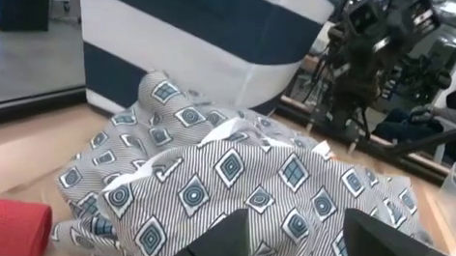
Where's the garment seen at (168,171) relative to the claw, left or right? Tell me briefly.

Measured against the claw, the garment seen at (168,171) lies left.

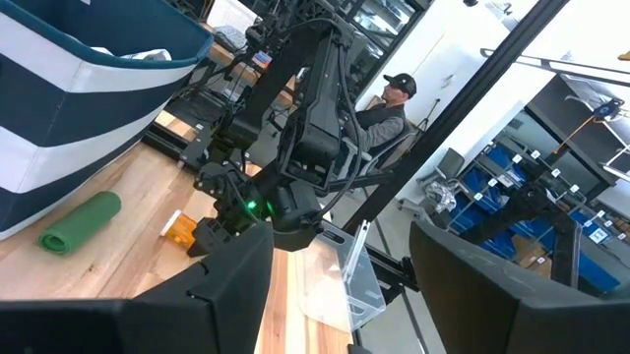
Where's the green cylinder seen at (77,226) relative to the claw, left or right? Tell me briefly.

Measured against the claw, the green cylinder seen at (77,226) lies left.

